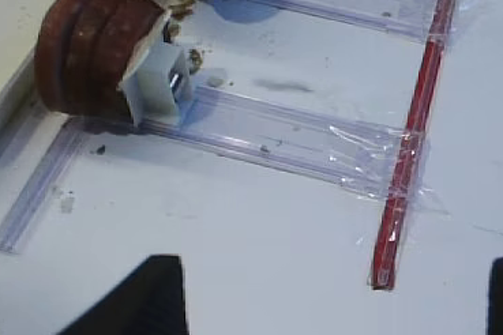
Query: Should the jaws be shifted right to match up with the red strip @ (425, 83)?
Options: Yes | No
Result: Yes
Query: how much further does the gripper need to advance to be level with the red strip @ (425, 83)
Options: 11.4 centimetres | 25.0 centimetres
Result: 25.0 centimetres
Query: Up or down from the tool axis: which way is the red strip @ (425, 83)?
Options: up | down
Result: down
